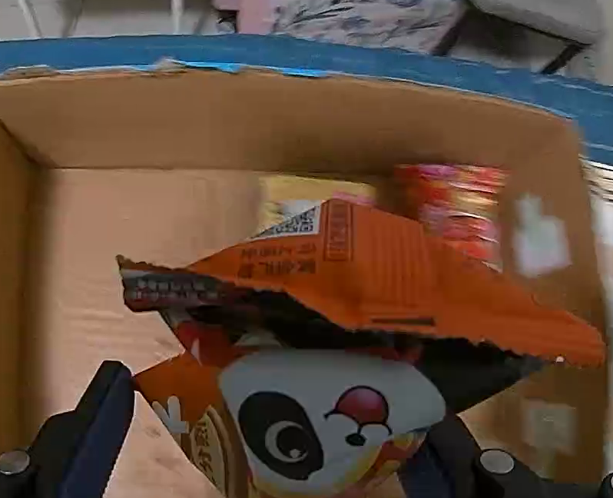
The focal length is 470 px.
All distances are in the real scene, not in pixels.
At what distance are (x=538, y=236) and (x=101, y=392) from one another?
0.901ft

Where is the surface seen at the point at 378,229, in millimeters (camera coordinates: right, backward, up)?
(13, -85, 3)

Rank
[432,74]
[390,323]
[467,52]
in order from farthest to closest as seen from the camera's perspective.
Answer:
1. [467,52]
2. [432,74]
3. [390,323]

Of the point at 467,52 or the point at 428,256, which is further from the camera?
the point at 467,52

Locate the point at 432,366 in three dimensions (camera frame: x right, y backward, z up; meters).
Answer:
(0.020, -0.072, -0.019)

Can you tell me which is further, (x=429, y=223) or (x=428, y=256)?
(x=429, y=223)

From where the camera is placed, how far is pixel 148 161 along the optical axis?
0.28m

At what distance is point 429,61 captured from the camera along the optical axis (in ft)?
1.23

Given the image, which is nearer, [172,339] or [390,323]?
[390,323]

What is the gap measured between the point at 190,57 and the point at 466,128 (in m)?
0.20

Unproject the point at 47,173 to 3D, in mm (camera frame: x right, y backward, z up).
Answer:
(-168, -272, 50)

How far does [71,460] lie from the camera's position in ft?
0.23

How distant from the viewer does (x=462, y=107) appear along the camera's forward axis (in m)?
0.24

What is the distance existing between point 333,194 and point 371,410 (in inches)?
8.04

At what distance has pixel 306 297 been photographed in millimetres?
73

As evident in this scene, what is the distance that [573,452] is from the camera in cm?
23.1

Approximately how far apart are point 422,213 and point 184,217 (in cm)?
15.0

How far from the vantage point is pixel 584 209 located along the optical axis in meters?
0.24

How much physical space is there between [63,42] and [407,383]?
0.36m

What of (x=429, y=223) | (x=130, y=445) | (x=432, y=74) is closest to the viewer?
(x=130, y=445)

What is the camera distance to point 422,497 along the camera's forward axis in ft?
0.28

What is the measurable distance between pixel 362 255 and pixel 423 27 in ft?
3.59

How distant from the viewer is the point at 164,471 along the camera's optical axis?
0.832 ft
